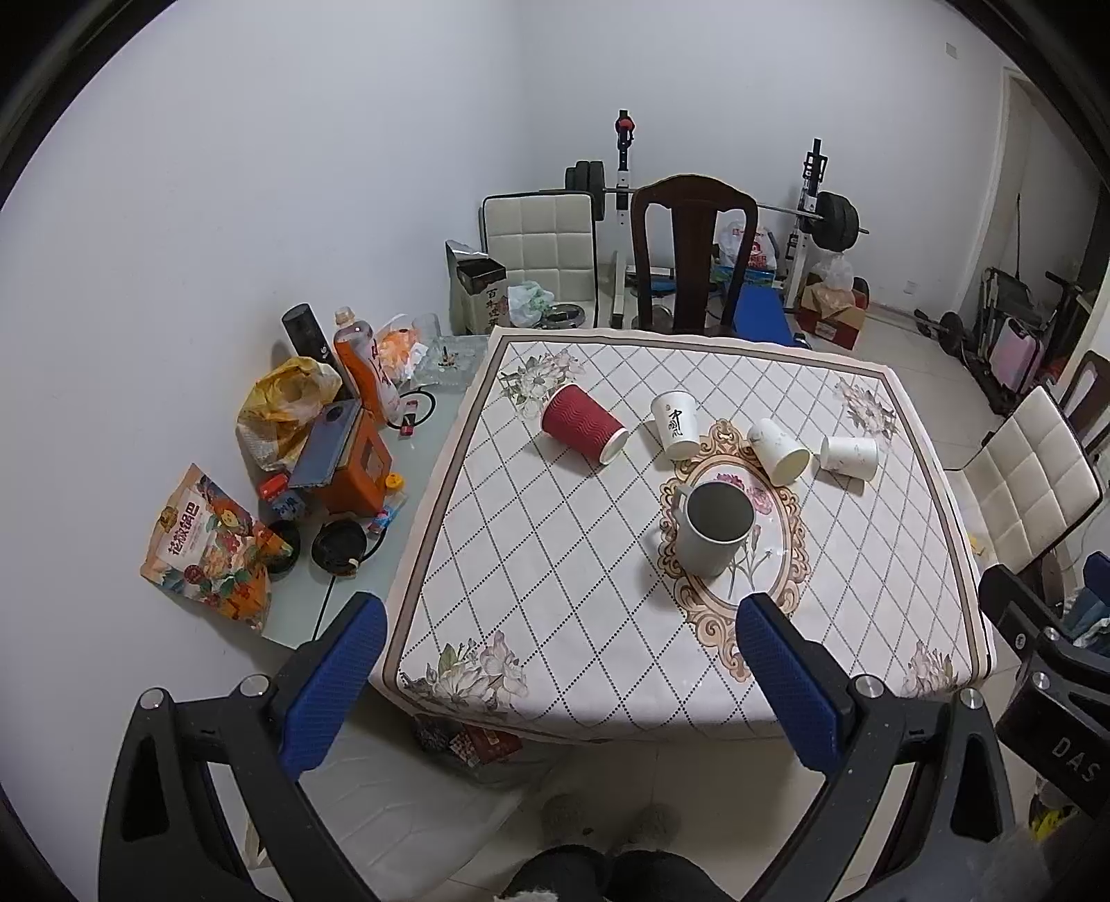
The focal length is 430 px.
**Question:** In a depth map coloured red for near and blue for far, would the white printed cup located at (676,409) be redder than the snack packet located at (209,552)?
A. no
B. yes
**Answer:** A.

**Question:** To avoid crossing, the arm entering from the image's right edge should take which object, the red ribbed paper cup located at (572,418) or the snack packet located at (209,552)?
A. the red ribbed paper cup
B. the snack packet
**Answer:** A.

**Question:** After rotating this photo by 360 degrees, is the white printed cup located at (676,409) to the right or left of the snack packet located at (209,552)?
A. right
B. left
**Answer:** A.

